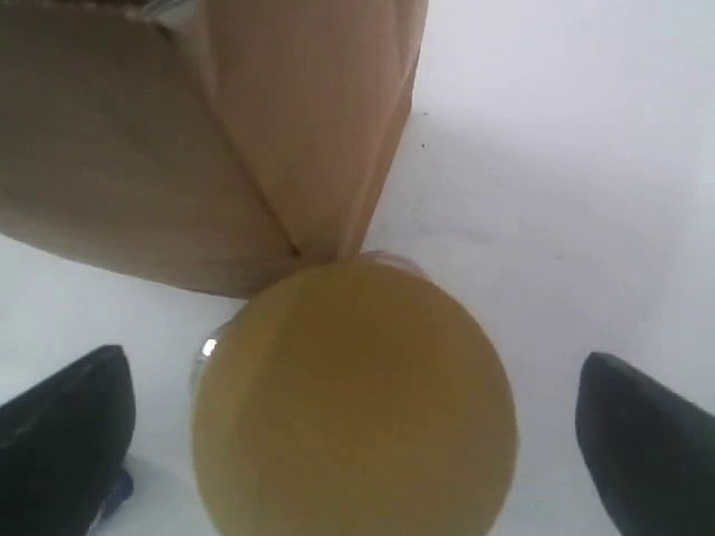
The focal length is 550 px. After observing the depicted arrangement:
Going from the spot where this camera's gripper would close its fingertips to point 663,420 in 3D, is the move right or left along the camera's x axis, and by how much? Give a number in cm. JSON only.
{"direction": "right", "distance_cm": 5.1}

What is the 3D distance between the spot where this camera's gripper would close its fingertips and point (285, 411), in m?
0.044

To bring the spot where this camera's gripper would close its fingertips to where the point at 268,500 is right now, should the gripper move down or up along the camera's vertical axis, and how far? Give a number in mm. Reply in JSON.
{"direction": "down", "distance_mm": 37}

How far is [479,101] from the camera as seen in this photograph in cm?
36.7

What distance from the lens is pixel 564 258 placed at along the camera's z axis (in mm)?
338

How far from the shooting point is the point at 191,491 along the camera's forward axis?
30.0 cm

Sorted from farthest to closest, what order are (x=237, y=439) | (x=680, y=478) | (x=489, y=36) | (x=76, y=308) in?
(x=489, y=36), (x=76, y=308), (x=237, y=439), (x=680, y=478)

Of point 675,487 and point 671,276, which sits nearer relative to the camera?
point 675,487

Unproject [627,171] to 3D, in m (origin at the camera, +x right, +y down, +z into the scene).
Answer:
(0.173, -0.047, 0.355)

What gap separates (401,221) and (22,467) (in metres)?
0.275

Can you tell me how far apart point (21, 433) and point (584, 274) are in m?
0.315

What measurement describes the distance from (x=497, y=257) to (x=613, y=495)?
237 millimetres

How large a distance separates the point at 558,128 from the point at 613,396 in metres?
0.289

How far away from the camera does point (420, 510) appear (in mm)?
150

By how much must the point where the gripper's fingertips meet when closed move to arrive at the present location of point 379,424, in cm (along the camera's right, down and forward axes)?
(0.7, 1.9, 3.5)

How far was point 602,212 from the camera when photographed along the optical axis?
347 millimetres

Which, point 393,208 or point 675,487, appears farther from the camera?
point 393,208

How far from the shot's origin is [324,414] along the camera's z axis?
156 millimetres

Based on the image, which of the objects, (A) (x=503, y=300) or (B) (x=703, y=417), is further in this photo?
(A) (x=503, y=300)

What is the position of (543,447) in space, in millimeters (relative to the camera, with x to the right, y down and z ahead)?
(104, 113, 308)

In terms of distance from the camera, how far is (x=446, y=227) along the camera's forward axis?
342 millimetres

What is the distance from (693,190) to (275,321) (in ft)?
1.009

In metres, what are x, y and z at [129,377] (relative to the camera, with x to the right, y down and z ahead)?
(-0.048, 0.028, 0.116)

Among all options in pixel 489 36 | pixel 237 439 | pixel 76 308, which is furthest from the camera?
pixel 489 36

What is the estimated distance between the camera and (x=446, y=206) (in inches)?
13.61

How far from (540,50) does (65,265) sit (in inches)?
13.19

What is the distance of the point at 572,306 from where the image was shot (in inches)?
12.98
